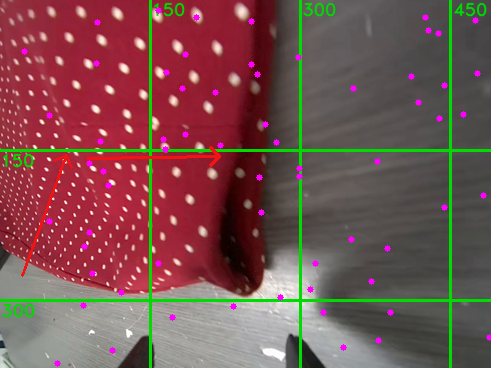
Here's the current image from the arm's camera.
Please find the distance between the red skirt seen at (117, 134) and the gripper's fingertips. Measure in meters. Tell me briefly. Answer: The red skirt seen at (117, 134) is 0.097 metres away.
